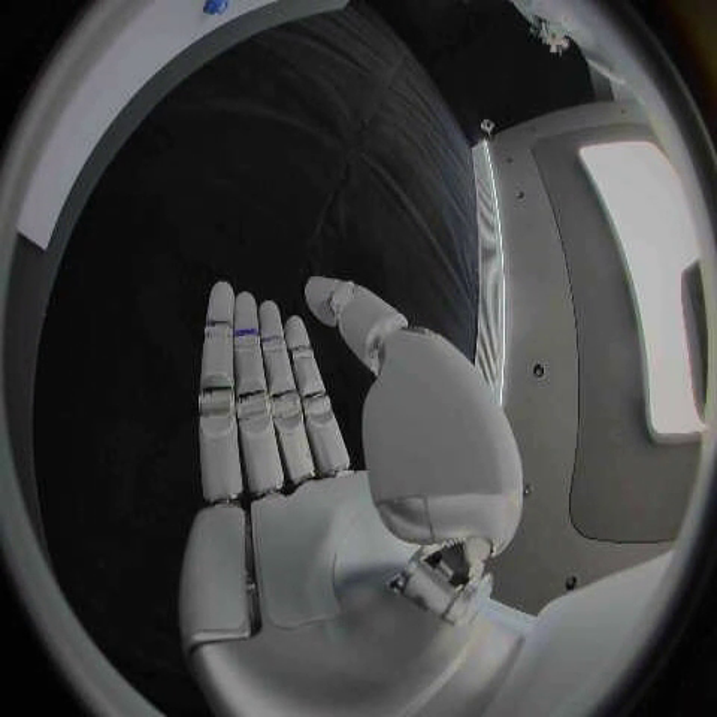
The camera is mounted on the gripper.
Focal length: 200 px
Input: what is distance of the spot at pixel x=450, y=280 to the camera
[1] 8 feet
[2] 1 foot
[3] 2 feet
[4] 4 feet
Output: 4
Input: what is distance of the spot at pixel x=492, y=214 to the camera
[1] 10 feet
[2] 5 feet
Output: 2
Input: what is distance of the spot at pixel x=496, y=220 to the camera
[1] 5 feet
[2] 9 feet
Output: 1
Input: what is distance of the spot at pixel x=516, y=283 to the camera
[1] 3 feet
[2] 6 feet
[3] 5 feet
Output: 3
